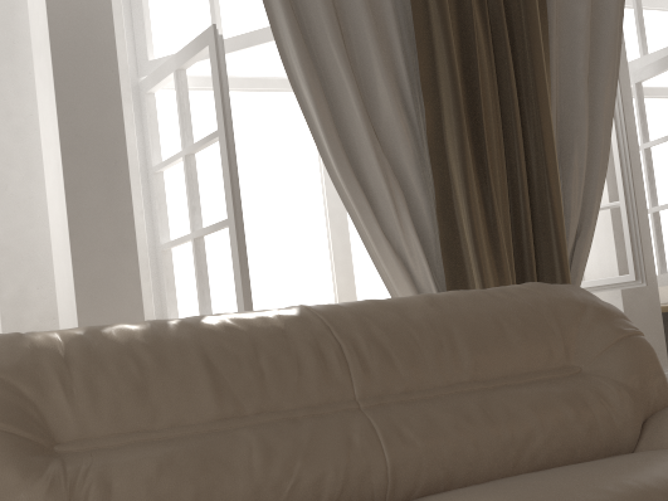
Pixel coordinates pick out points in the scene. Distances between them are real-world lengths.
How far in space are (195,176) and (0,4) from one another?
0.84m

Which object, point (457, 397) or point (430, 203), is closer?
point (457, 397)

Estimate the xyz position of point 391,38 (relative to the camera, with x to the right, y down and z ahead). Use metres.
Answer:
(0.18, -0.66, 3.50)

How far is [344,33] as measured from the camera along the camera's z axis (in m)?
3.47

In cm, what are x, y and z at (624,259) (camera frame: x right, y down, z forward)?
(114, 4, 432)

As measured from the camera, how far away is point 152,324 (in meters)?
2.39

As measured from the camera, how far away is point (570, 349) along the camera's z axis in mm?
2724

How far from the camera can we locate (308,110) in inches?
132

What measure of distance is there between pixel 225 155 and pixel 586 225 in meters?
1.28

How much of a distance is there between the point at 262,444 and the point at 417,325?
1.76 ft

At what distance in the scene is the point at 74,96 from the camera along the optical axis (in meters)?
3.37

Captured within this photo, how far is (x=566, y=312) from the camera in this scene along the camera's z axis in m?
2.78

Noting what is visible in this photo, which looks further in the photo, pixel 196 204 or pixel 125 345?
pixel 196 204

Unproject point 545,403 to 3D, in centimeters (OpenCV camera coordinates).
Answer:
(49, 35, 253)

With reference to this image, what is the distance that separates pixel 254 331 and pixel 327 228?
188 cm

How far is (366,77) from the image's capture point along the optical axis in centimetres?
347

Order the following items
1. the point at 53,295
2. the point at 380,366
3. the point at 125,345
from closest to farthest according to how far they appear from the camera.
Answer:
the point at 125,345 < the point at 380,366 < the point at 53,295

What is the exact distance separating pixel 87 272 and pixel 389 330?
1.16 m

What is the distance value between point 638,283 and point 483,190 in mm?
979

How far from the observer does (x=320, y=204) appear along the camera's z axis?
4.30 metres

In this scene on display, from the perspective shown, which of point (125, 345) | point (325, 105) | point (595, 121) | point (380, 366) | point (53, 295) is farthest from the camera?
point (595, 121)

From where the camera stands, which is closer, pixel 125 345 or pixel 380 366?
pixel 125 345

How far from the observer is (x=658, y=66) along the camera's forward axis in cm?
448
